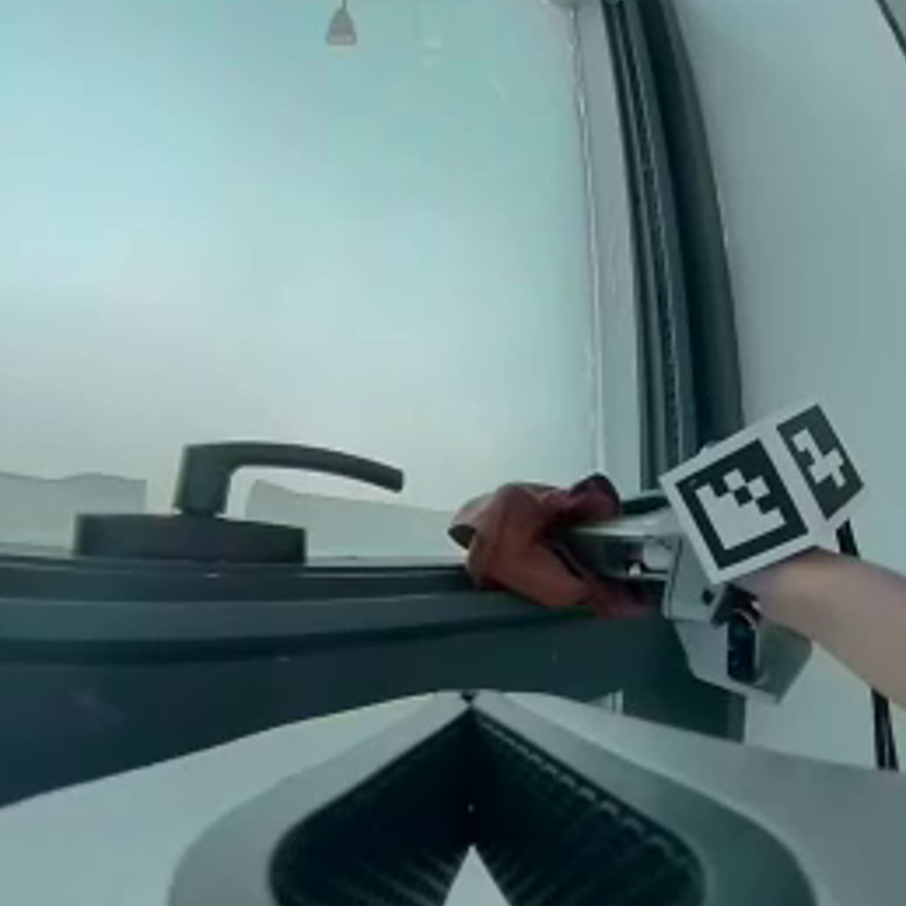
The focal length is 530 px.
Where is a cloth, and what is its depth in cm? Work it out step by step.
Position in the image: (505, 529)
Opposite edges: (541, 488), (552, 607)
Size in pixels = √((552 - 541)² + (607 - 488)²) = 120 px
Physical size ≈ 7.9 cm
Depth = focal length × physical size / size in pixels = 530 × 7.9 / 120 = 34.9 cm
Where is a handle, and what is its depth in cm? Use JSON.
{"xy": [204, 480], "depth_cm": 25.6}
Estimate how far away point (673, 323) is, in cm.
49.8
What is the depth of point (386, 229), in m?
0.387
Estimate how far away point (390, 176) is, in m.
0.394
